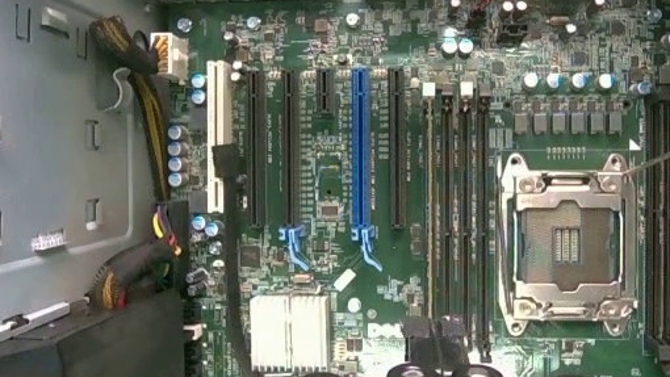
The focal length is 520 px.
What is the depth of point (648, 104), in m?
0.286
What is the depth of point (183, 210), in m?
0.298
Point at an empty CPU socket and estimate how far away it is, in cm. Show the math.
Location: (566, 241)
Endpoints: (567, 170), (567, 321)
Apparent span = 321 − 170 = 151 px
True span ≈ 8.5 cm
Distance = focal length × true span / apparent span = 520 × 8.5 / 151 = 29.3 cm
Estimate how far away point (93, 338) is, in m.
0.210
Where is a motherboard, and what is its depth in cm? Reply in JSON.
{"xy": [321, 188], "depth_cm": 30.1}
